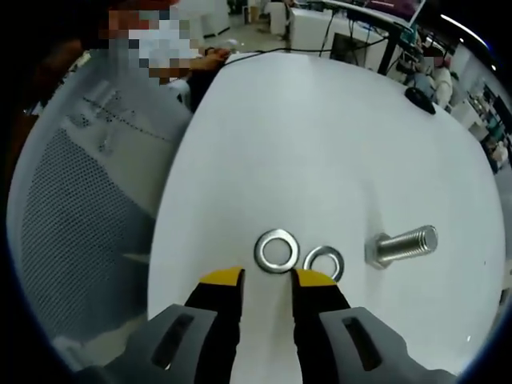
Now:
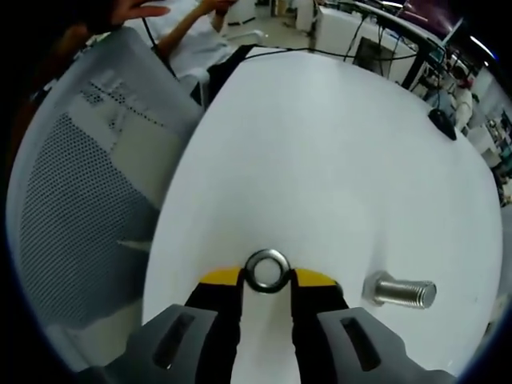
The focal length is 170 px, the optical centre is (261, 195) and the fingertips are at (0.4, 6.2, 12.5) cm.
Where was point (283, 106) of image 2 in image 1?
[265, 102]
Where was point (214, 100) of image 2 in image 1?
[200, 105]
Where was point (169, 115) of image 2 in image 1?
[159, 123]
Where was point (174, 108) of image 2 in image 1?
[164, 116]
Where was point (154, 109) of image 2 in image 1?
[145, 118]
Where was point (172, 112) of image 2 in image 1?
[162, 120]
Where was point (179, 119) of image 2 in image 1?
[170, 126]
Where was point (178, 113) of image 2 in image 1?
[168, 120]
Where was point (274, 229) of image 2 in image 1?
[273, 214]
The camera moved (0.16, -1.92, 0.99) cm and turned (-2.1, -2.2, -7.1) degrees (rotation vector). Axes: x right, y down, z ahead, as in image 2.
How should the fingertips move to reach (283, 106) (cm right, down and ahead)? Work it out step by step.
Match in image 1: (265, 102)
Lens distortion: too large to triangulate
Depth ~ 18.4 cm
Right of the camera ~ 2.6 cm
Down from the camera ~ -10.7 cm
From the fingertips = (right, down, depth) - fingertips = (2.6, -10.7, 18.4) - (0.4, 6.2, 12.5) = (2.2, -16.9, 5.9) cm
Between the fingers? no
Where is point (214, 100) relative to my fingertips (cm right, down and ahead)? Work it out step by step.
Match in image 1: (200, 105)
Lens distortion: too large to triangulate
Depth ~ 19.5 cm
Right of the camera ~ -6.3 cm
Down from the camera ~ -12.7 cm
From the fingertips = (right, down, depth) - fingertips = (-6.3, -12.7, 19.5) - (0.4, 6.2, 12.5) = (-6.7, -18.9, 7.0) cm
Between the fingers? no
